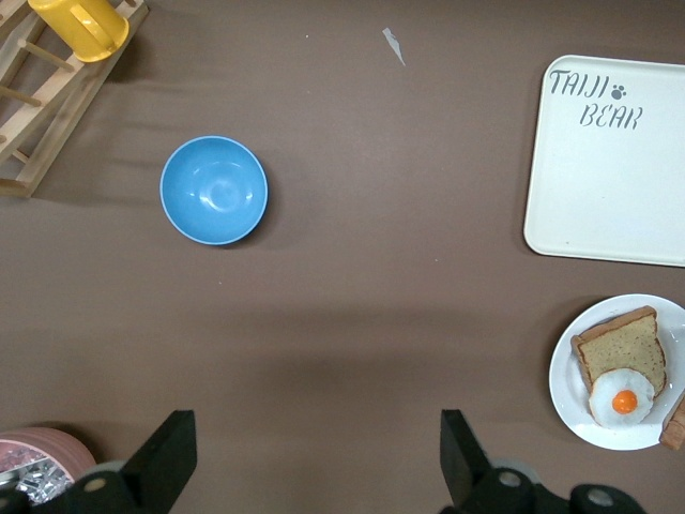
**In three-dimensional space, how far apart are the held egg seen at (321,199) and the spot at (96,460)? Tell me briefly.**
This photo doesn't show any held egg.

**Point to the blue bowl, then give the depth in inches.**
(213,191), 22.2 inches

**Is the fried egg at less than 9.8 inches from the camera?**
no

